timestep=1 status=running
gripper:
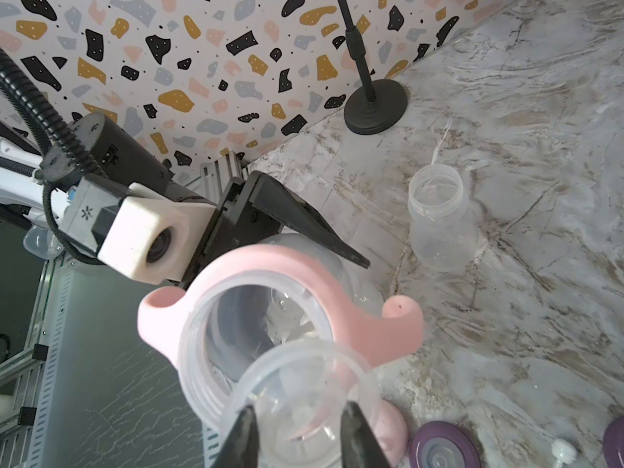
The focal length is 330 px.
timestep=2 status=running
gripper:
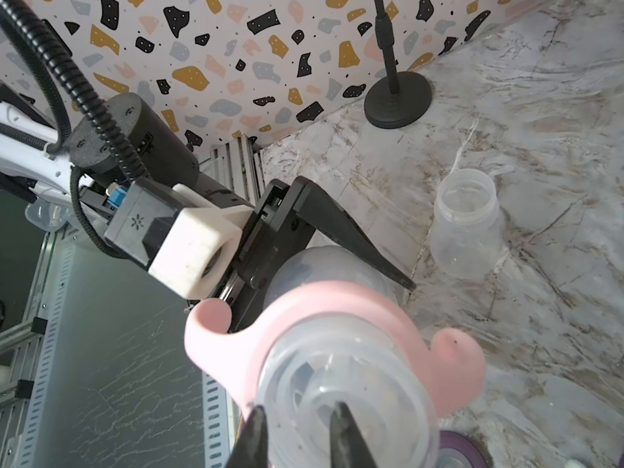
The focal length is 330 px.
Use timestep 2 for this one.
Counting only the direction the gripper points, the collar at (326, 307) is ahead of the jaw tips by 3 centimetres.
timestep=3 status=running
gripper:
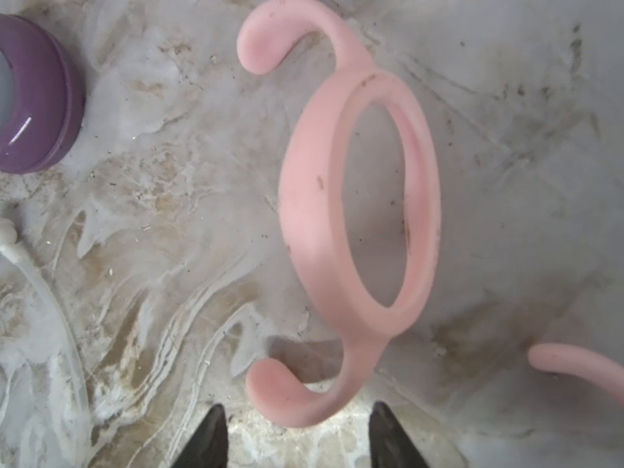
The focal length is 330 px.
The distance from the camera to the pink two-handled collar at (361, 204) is 13 centimetres.
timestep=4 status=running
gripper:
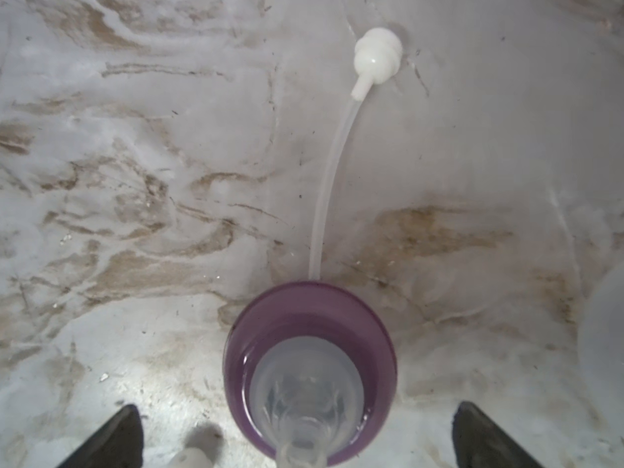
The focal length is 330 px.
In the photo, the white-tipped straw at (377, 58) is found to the right of the gripper.
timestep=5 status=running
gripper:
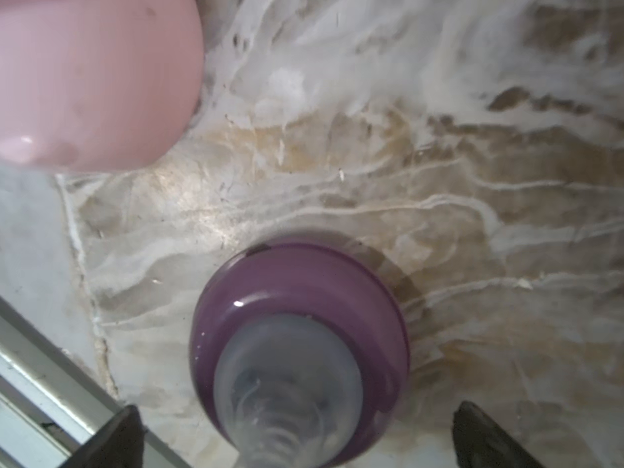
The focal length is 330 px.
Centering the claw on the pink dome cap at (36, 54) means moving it 5 centimetres to the left and 9 centimetres up.
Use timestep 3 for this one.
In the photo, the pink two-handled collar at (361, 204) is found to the right of the gripper.
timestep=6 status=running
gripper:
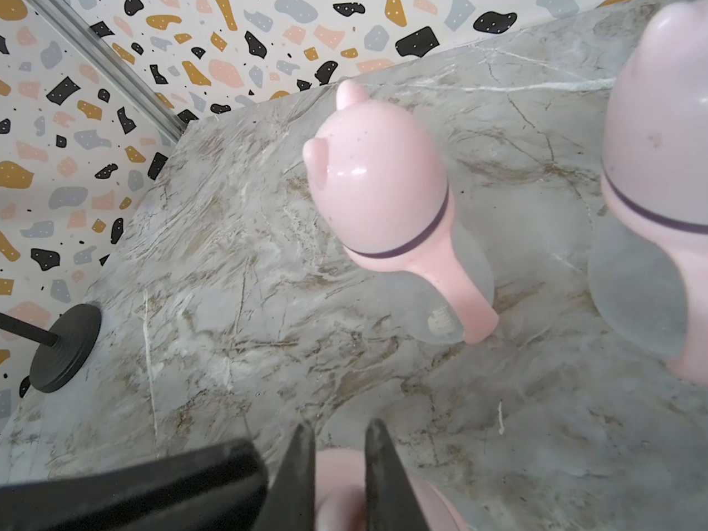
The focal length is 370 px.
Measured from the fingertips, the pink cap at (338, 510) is 2 centimetres away.
